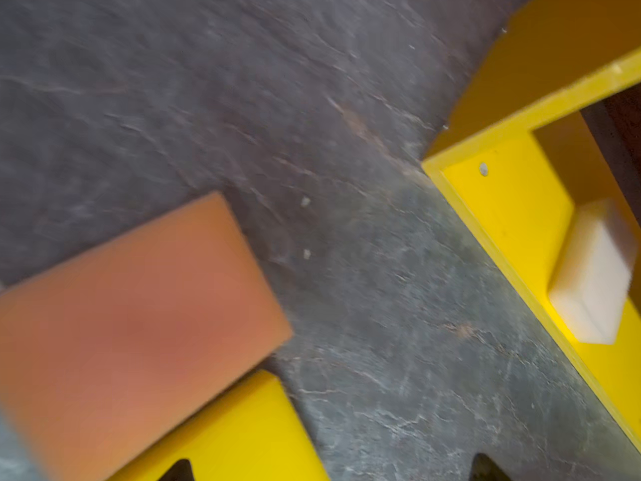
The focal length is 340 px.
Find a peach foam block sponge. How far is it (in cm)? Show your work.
Position in the image: (100, 350)
Edges: (76, 257), (191, 413)
Size in the image = sqrt((191 - 76)**2 + (413 - 257)**2) = 194 px
True size ~ 7.1 cm
Depth = focal length * true size / size in the image = 340 * 7.1 / 194 = 12.4 cm
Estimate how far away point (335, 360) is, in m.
0.206
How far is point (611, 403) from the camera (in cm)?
35.1
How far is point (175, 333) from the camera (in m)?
0.137
